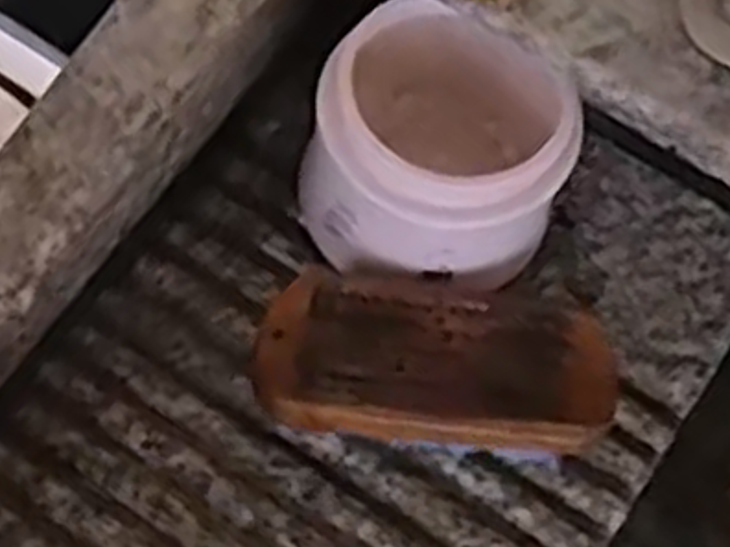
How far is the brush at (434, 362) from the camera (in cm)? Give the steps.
Opposite edges: (254, 340), (618, 389)
Physical size across the view ≈ 13.6 cm
Apparent size = √((618 - 254)² + (389 - 340)²) = 367 px
Focal length ≈ 1290 px
Distance from the camera = focal length · physical size / apparent size = 1290 · 13.6 / 367 = 47.8 cm
